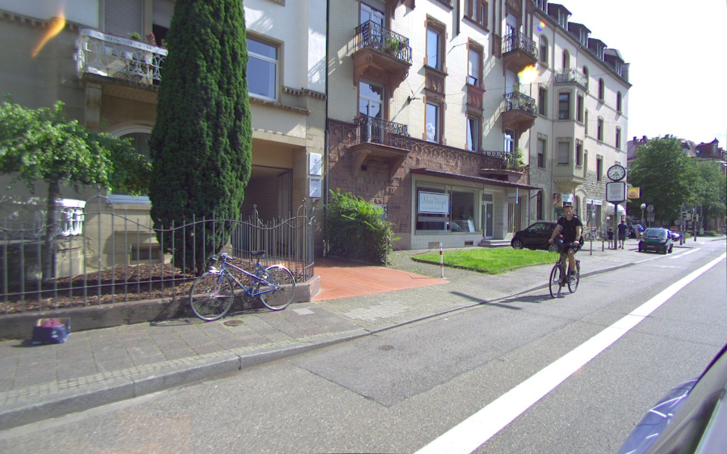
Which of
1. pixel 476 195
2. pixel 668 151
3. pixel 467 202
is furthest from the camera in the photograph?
pixel 668 151

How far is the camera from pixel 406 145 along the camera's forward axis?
17044mm

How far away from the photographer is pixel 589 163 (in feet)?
102

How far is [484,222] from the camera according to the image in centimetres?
2367

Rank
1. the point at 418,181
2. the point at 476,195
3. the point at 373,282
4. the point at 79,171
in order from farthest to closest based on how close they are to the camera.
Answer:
the point at 476,195
the point at 418,181
the point at 373,282
the point at 79,171

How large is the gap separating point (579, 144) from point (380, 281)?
24.6 metres

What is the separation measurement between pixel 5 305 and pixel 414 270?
27.7ft

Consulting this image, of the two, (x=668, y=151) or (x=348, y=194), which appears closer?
(x=348, y=194)

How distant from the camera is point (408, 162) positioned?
17.1m

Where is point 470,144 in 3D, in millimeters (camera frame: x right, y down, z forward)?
(6235, -4205, 21059)

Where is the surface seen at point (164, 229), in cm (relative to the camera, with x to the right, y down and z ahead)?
(-315, 11, 609)

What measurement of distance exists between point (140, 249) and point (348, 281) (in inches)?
182

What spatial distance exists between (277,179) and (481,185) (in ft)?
37.8

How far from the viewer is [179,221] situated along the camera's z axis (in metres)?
6.09

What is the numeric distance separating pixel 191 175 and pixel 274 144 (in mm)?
7905

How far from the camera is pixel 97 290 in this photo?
5459 millimetres

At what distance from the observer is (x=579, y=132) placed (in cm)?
2687

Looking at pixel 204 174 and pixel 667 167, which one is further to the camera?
pixel 667 167

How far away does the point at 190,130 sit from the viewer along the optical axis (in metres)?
5.88

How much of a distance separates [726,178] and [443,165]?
71.9 m

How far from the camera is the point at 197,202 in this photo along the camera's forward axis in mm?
5952

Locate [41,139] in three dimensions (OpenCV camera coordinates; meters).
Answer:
(-4.18, -1.06, 4.96)
